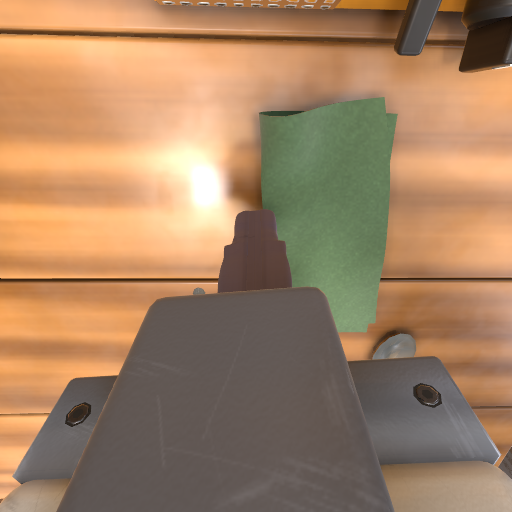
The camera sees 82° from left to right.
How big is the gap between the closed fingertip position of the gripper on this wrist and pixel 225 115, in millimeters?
66

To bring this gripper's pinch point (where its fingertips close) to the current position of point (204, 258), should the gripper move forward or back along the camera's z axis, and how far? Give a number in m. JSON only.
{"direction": "forward", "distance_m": 0.045}

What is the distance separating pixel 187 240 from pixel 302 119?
0.108 meters

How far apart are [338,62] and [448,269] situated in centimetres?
16.6

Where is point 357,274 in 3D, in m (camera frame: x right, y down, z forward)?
(0.076, 0.014, 0.218)

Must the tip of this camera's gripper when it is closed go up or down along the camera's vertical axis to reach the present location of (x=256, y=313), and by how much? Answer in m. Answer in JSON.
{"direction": "down", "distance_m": 0.028}

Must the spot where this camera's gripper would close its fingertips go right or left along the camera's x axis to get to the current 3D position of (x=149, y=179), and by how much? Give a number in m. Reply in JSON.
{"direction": "left", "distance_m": 0.068}

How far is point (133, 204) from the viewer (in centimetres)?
19.3

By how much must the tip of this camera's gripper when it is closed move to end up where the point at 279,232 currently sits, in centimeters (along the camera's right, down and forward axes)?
(1.6, 0.3, 3.1)

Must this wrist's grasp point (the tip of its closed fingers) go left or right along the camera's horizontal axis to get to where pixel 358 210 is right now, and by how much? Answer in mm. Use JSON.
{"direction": "right", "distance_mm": 69}

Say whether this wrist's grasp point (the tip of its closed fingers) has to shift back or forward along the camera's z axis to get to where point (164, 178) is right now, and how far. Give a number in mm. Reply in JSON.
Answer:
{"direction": "forward", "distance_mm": 19}

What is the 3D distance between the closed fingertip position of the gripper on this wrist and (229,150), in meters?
0.051

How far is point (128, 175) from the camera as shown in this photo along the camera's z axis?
7.29 inches

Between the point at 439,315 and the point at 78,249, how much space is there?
284mm

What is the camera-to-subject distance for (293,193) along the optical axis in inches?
7.41

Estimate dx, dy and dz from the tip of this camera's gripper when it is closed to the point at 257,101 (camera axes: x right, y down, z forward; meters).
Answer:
(0.001, -0.071, 0.001)

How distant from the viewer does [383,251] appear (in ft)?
0.690

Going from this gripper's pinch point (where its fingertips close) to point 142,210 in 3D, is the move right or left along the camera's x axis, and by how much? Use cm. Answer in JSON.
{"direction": "left", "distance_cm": 7.6}

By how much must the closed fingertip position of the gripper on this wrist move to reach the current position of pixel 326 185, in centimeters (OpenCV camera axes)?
(4.5, -2.7, 2.1)

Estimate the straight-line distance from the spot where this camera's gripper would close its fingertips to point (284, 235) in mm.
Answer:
39
